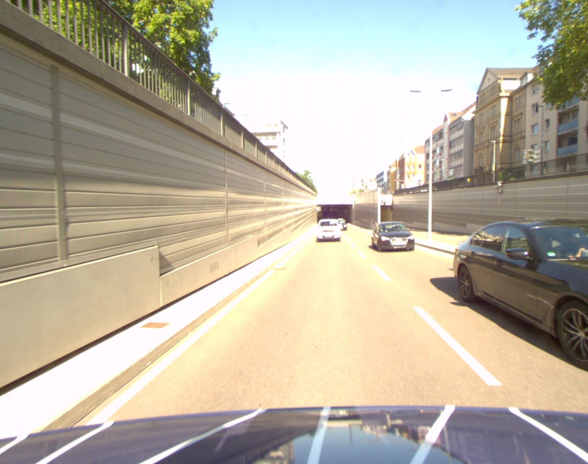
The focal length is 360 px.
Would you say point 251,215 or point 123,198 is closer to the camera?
point 123,198

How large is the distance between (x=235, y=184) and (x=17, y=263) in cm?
747

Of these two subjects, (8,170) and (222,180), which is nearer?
(8,170)

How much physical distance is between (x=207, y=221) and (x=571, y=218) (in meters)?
21.4

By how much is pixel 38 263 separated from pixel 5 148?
1090mm

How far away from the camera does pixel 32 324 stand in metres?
3.62

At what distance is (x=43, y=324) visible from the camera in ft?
12.3

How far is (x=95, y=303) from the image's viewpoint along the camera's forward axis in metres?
4.51

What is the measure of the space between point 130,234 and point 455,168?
263 ft

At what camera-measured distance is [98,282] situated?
4.56 meters

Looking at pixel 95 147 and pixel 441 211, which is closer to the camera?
pixel 95 147

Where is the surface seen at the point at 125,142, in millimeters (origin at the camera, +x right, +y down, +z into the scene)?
(-2264, -1228, 5194)

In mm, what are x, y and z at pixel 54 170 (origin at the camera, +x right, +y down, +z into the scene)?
(-2412, -626, 3962)

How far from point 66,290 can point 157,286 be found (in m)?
2.06

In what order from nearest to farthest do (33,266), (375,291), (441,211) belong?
(33,266)
(375,291)
(441,211)

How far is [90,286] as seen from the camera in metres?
4.41

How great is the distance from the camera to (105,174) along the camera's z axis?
477 cm

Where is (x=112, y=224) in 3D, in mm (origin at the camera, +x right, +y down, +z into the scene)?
(-2292, -95, 4911)

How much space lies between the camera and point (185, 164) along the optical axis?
717cm

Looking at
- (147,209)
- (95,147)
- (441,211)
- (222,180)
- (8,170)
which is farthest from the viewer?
(441,211)

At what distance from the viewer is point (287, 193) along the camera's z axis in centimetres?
2331

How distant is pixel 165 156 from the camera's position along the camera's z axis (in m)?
6.37

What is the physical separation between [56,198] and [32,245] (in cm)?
55
